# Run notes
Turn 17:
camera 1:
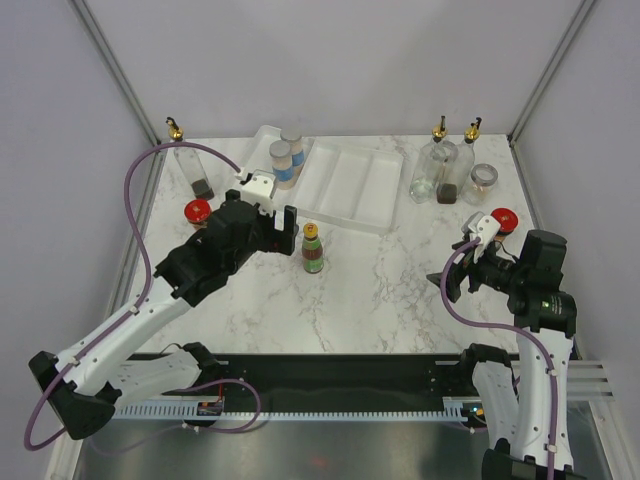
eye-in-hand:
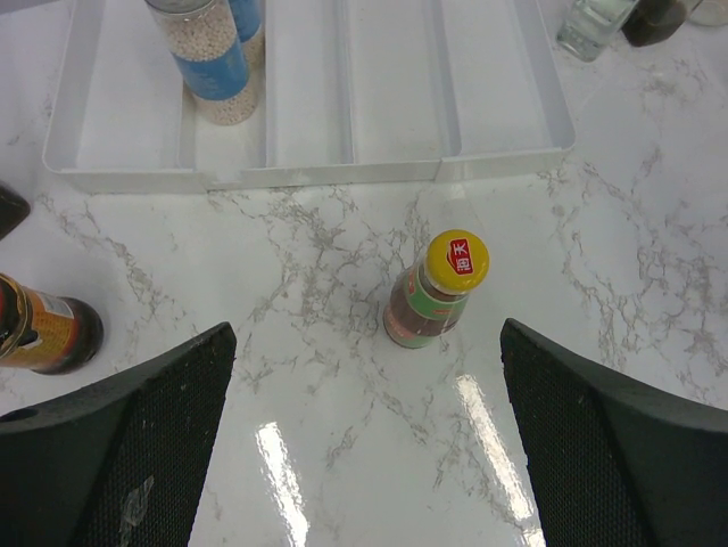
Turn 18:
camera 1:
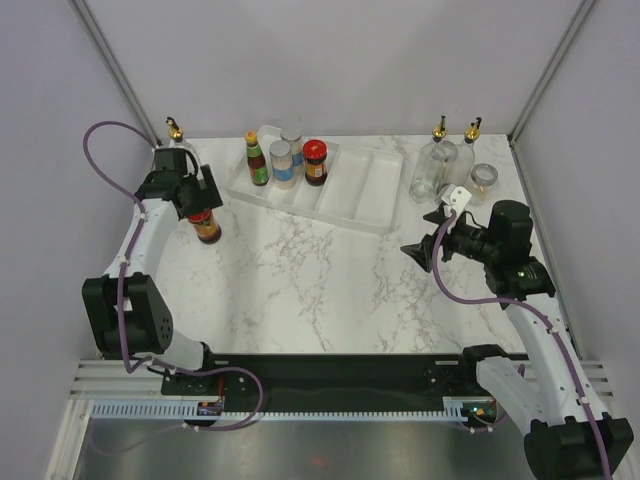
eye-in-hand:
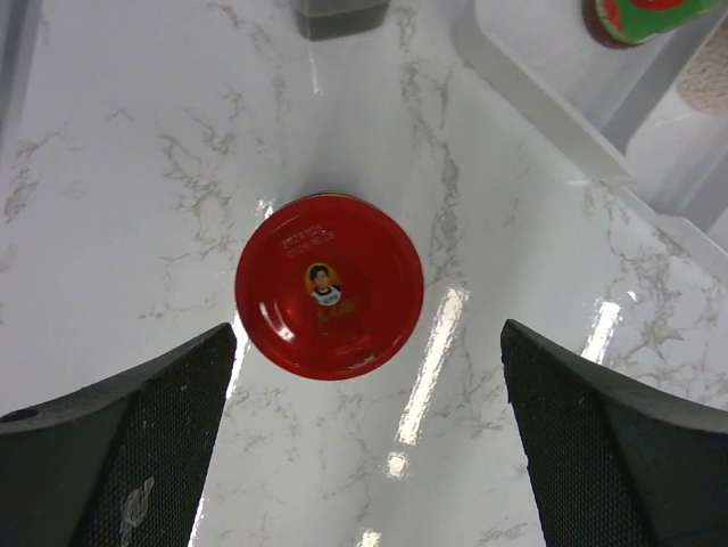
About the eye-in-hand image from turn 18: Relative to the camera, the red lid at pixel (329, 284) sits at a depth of 15 centimetres.
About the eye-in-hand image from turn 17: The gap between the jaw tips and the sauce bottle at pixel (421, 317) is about 14 centimetres.
